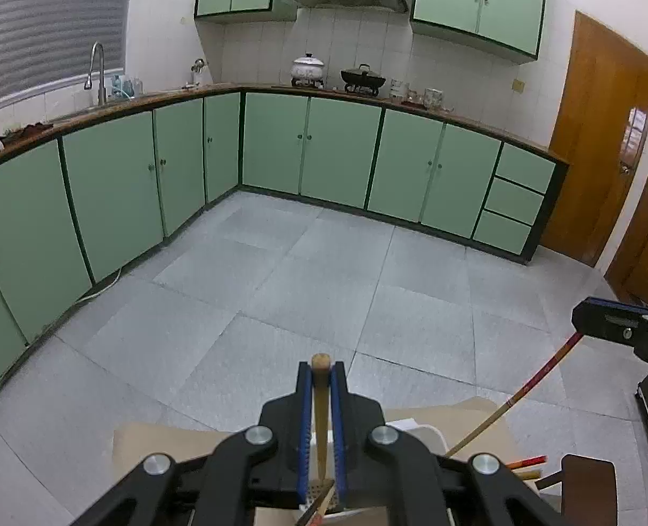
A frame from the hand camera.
How far into the scene is the spot at pixel 99,140, counting from the camera (m)? No need to be exact. about 1.0 m
Between the spot at pixel 318,212 and the spot at pixel 390,218, how far is it (m)? No need to be exact. about 0.5 m
Work out how far the spot at pixel 318,212 is from the camera's viewpoint. (Unit: m) No need to be exact. about 2.2 m
The spot at pixel 509,72 and the spot at pixel 99,140: distance (m)? No need to be exact. about 2.5 m
How far is the spot at pixel 226,340 to the spot at pixel 164,151 (m)? No need to be exact. about 1.0 m
Which lies at the greater depth: the spot at pixel 390,218 or the spot at pixel 323,524? the spot at pixel 390,218
